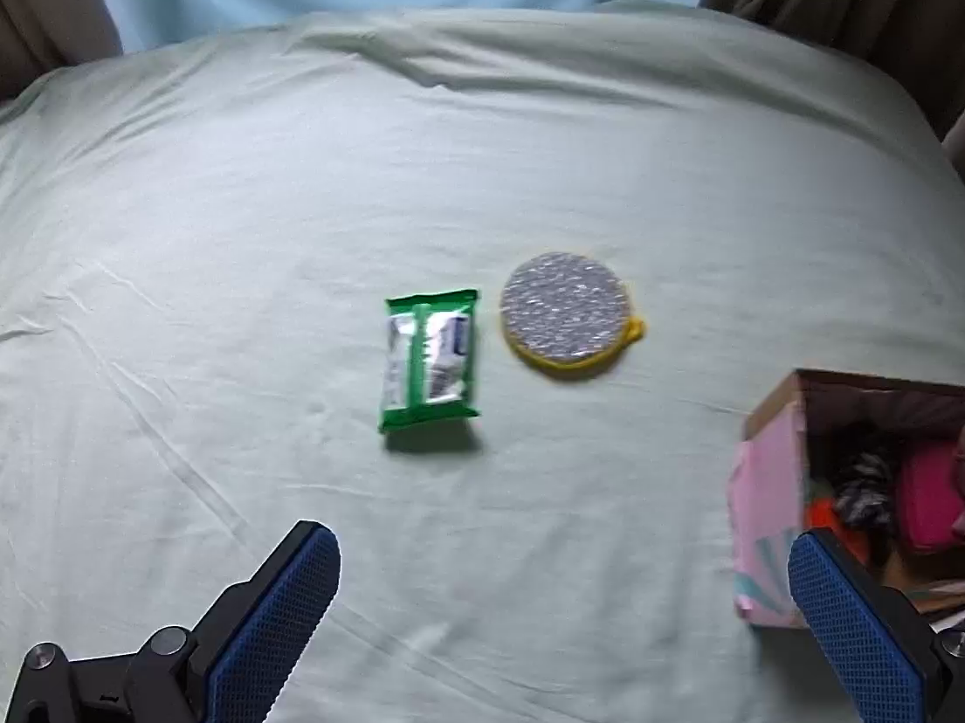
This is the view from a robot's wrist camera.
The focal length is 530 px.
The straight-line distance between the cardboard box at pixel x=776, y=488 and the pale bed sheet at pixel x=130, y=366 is 52.8 cm.
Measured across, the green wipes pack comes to 6.5 cm.
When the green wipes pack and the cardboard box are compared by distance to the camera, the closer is the cardboard box.
